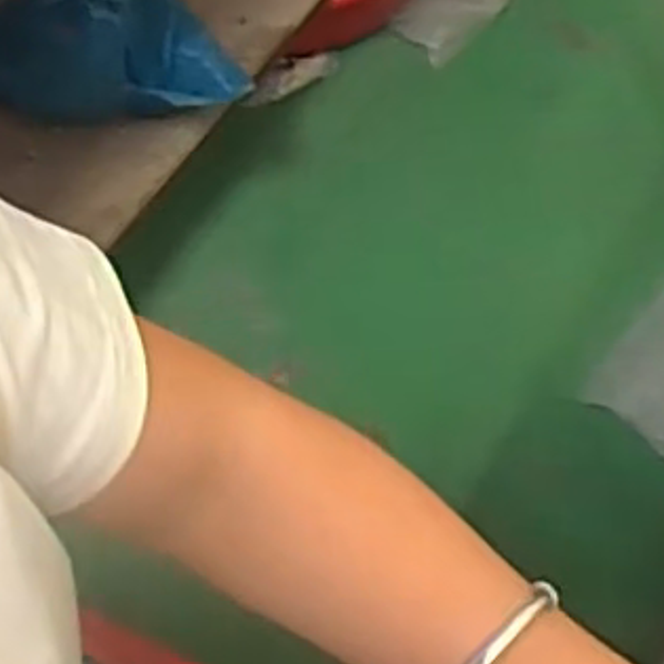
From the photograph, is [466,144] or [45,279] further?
[466,144]

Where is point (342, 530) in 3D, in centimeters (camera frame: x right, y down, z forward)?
(0.4, 6.8, 42.0)

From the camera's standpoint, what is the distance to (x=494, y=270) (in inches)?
53.00

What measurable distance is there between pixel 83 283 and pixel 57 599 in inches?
3.67

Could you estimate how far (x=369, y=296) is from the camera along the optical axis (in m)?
1.362

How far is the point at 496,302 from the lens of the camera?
1329 mm

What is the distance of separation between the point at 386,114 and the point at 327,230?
16.1cm

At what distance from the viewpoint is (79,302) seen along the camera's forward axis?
1.175 feet

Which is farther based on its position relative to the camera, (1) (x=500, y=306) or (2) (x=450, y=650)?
(1) (x=500, y=306)

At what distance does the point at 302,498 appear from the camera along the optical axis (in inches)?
16.52

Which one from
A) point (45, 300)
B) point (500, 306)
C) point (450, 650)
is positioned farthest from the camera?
point (500, 306)

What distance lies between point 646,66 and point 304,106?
16.50 inches

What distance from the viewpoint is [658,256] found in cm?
128.9

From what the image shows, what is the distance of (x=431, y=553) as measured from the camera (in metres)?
0.421

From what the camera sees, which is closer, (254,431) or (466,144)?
(254,431)

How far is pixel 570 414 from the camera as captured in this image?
49.27 inches

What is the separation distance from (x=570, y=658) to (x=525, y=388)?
890 mm

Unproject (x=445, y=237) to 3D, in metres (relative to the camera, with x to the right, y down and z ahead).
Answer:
(0.131, -0.110, 1.371)

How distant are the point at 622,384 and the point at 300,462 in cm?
87.3

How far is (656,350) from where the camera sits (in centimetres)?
123.6

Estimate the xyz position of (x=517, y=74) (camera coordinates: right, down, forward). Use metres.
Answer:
(0.225, -0.311, 1.424)

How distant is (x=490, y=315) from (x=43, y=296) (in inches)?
40.04

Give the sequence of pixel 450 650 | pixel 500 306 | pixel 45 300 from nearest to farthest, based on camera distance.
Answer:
1. pixel 45 300
2. pixel 450 650
3. pixel 500 306
